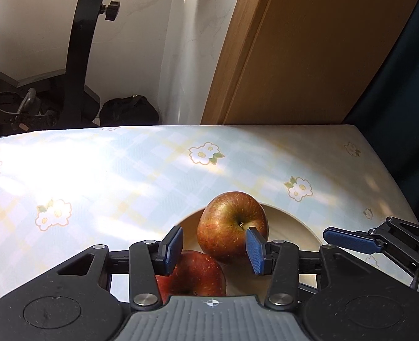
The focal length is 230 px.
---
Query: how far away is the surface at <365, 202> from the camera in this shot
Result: 36.3 cm
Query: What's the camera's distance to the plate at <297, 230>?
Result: 25.7 cm
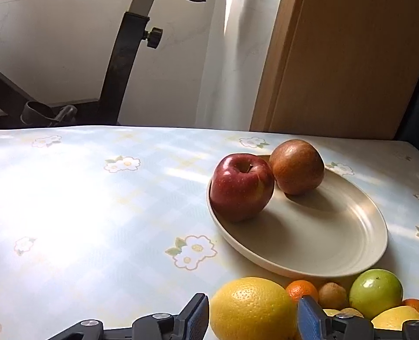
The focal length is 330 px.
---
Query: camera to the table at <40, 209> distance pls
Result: 34.2 cm
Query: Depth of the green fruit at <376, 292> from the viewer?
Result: 23.5 cm
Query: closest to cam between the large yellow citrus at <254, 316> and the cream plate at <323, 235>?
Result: the large yellow citrus
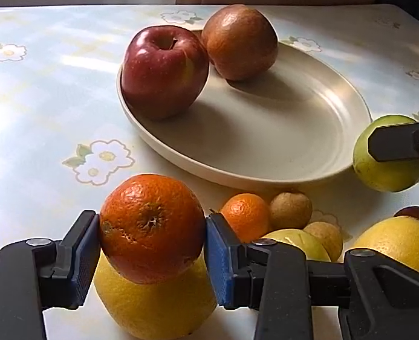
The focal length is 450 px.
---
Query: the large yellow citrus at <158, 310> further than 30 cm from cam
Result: no
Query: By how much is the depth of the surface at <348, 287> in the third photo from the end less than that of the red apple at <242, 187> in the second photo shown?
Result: 25.1 cm
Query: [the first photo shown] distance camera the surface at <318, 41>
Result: 31.0 cm
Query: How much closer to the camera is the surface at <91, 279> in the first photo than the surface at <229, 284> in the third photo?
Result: 4.5 cm
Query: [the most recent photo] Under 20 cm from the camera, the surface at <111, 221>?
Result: yes
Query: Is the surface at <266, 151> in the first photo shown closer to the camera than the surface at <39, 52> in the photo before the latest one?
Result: yes
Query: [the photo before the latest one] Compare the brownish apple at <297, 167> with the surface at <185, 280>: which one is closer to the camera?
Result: the surface at <185, 280>
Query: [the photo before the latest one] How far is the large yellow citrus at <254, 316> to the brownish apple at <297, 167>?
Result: 20.0 cm
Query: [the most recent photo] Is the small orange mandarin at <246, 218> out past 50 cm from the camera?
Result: no
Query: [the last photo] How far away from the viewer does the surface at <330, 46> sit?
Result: 51.8 cm
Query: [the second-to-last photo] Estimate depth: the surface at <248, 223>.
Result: 34.5 cm
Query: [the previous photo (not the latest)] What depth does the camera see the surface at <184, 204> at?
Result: 38.1 cm
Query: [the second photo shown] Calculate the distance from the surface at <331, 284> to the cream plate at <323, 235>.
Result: 9.8 cm
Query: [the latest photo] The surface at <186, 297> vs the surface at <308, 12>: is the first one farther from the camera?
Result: no
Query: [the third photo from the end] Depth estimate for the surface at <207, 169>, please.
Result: 32.0 cm
